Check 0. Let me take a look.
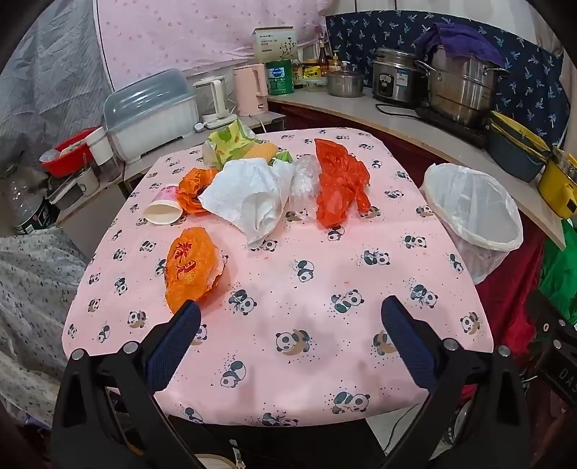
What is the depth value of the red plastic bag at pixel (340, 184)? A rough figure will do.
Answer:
12 inches
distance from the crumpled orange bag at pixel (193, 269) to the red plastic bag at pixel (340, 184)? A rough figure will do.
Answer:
9 inches
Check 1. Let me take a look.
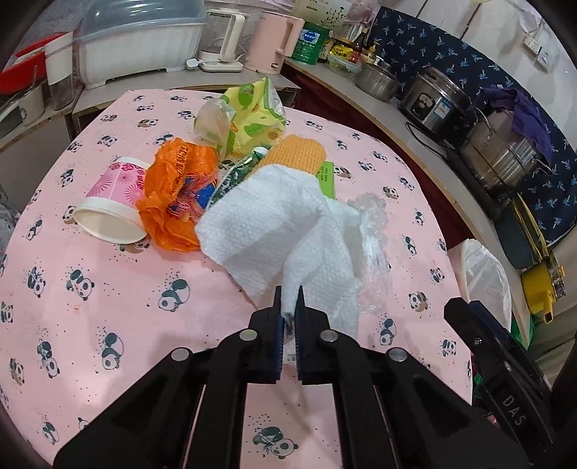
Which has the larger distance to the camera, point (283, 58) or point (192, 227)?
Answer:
point (283, 58)
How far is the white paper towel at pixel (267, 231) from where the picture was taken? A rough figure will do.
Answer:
7 inches
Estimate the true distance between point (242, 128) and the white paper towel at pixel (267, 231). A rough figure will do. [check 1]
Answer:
6 inches
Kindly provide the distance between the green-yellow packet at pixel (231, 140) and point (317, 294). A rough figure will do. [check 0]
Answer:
16 inches
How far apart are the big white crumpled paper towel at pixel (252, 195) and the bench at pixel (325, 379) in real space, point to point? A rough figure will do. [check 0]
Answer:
8 inches
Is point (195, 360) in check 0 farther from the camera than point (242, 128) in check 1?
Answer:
no
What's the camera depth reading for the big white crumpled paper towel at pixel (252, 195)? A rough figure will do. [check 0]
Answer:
10 inches
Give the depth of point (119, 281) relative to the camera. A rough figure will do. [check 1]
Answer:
6 inches
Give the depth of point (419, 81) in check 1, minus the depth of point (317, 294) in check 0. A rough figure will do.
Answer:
14 inches
